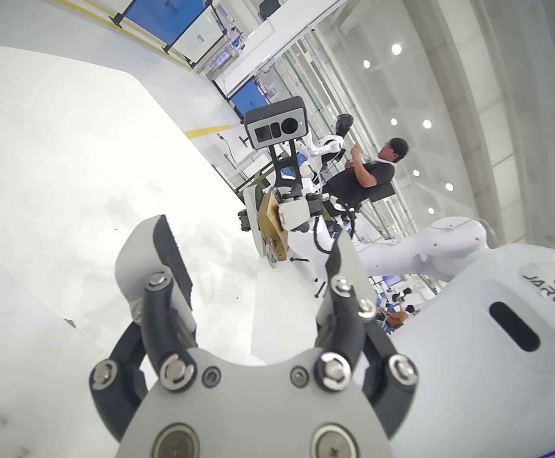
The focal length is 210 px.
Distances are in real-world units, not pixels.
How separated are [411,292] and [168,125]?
5165mm

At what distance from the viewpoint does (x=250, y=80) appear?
470.6 centimetres

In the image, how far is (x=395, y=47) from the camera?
129.67 inches

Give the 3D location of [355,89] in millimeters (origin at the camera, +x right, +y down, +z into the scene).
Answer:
(2146, -3259, 4616)

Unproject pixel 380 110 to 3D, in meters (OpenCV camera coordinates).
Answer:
(2.692, -2.777, 4.595)

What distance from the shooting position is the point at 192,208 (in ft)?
1.451

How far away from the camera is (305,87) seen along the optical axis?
4911 millimetres

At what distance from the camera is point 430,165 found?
427.4cm

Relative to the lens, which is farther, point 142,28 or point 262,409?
point 142,28

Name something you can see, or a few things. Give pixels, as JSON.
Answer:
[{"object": "padlock", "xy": [269, 219]}, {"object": "silver key", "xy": [272, 256]}]

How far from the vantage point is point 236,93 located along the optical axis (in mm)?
4838

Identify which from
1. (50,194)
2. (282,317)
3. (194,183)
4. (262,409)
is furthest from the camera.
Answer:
(282,317)

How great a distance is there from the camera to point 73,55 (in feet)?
4.456

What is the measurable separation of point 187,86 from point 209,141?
138.0cm

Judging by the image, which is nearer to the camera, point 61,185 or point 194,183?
point 61,185

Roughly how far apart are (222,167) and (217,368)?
2849 mm

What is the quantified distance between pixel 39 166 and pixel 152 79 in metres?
2.923

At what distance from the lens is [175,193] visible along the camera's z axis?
421 millimetres
